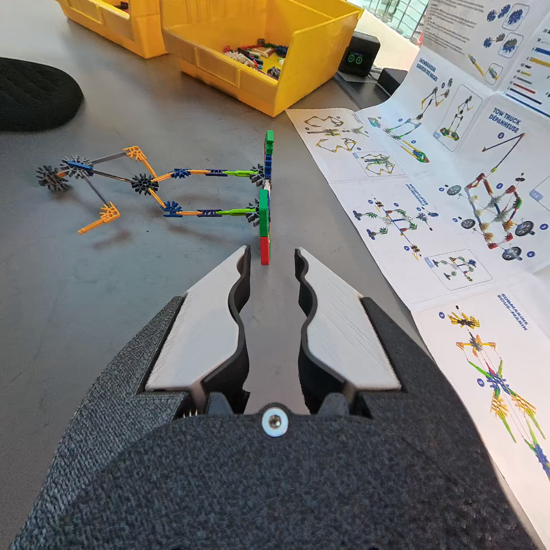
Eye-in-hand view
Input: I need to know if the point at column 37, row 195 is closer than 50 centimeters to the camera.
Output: Yes.
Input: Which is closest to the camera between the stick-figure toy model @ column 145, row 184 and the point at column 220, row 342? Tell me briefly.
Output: The point at column 220, row 342, I think.
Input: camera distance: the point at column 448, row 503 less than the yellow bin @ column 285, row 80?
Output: Yes.
